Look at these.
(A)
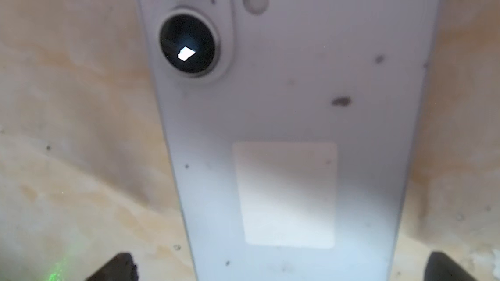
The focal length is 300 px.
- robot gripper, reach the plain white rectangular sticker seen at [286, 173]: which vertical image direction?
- Up.
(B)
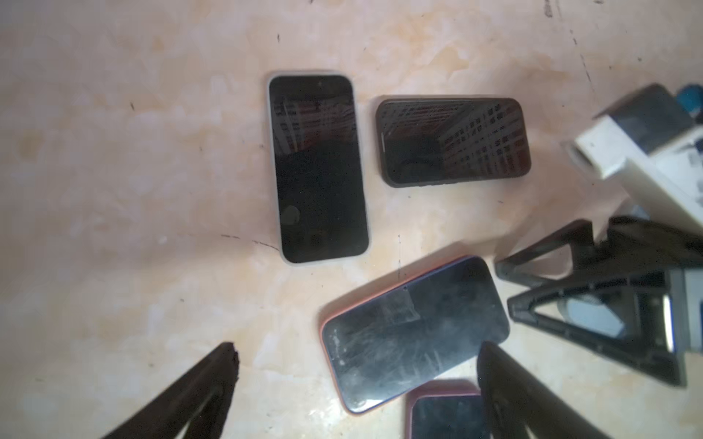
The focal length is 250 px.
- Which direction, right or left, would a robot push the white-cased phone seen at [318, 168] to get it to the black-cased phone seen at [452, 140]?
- Right.
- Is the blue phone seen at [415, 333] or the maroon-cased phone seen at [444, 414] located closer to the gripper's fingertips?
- The blue phone.
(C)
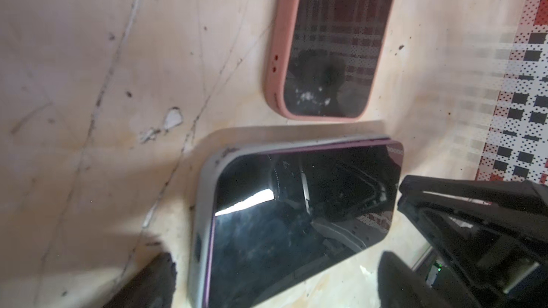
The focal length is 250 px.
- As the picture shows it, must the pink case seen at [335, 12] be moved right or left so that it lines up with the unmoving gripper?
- Left.
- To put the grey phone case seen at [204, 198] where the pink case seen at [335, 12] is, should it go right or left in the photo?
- Right.
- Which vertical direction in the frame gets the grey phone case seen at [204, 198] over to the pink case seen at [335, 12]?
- Up.
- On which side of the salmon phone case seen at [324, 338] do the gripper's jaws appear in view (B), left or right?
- Right.
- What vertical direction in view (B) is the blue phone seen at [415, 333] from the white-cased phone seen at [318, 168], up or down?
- Down.
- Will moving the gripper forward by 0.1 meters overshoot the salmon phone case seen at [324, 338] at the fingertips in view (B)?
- Yes.
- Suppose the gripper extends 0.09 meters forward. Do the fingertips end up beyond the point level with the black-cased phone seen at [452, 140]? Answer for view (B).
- No.
